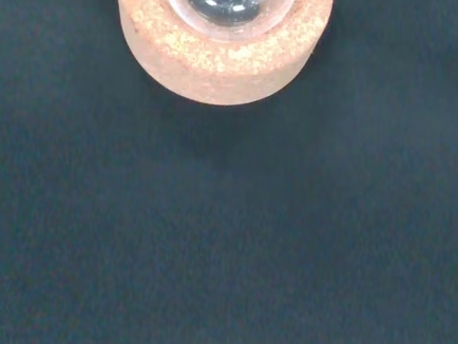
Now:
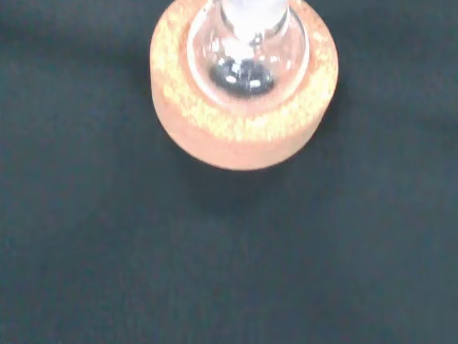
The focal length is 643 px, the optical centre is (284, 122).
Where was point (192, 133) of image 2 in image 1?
[167, 64]
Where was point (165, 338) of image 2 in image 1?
[139, 289]
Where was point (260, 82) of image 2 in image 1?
[244, 7]
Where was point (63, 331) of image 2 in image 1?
[24, 283]
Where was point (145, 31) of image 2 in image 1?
out of view
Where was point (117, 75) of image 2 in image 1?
out of view
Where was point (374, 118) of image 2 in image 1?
[370, 50]
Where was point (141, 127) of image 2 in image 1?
[110, 56]
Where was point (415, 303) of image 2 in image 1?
[411, 251]
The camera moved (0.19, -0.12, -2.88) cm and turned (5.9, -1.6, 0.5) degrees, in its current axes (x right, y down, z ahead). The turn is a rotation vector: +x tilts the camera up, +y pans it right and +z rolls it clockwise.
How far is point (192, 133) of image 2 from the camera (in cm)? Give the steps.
In image 1: (167, 64)
Lens distortion: small
Corrected for the turn = (167, 64) rotated by (-5.9, 1.6, -0.5) degrees = (186, 131)
Disparity in x = 186 - 192 = -6 px, too small to triangulate
Depth by eye ≈ 25.9 cm
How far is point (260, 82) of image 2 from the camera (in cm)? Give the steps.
In image 1: (244, 7)
Lens distortion: small
Corrected for the turn = (244, 7) rotated by (-5.9, 1.6, -0.5) degrees = (262, 75)
Disparity in y = 75 - 82 = -7 px, too small to triangulate
Depth by eye ≈ 25.9 cm
